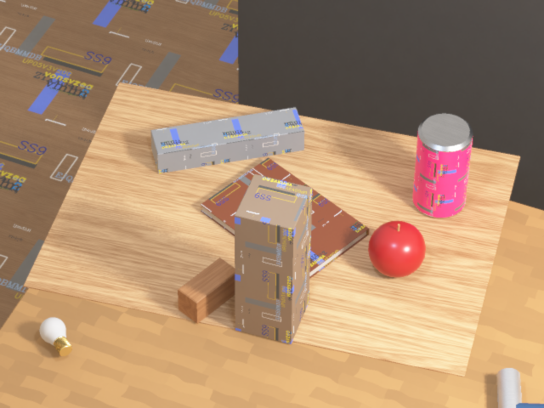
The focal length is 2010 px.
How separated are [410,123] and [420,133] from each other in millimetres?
479

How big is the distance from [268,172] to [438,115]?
233 millimetres

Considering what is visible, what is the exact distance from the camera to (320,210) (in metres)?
2.465

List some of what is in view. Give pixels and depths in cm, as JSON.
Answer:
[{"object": "bulb", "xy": [55, 335], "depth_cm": 230.7}, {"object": "can", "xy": [442, 165], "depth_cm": 240.4}]

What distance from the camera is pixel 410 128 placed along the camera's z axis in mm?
2889

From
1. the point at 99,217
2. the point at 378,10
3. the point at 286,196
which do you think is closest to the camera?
the point at 286,196

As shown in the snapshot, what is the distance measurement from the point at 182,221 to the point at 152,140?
0.125m

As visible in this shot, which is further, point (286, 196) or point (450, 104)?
point (450, 104)

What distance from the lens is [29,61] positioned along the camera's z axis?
141.05 inches

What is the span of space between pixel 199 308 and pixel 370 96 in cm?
65.1

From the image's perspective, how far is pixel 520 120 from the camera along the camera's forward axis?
9.164 ft

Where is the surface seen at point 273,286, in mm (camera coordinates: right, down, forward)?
(1, 94, 2268)

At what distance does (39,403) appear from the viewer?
7.440 ft

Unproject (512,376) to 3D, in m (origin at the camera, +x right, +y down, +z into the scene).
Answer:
(0.271, 0.194, 2.267)

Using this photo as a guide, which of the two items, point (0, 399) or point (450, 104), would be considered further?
point (450, 104)

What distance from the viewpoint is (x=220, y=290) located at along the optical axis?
2.349m

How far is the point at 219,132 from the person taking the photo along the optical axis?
2528 millimetres

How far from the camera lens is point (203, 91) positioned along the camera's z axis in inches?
139.02
